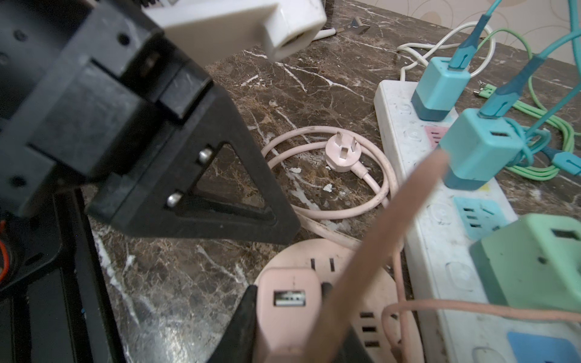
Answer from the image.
(1) If this image loads line by line from the top down, which of the white power strip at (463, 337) or the green charger appears on screen first?
Solution: the green charger
(2) Seen from the camera, would moving leftward make the gripper's sideways miss of the white power strip worse?
Solution: yes
(3) If you slide a sheet of paper down over the printed photo from its top edge, which of the green charger or the white power strip gets hidden first?
Solution: the green charger
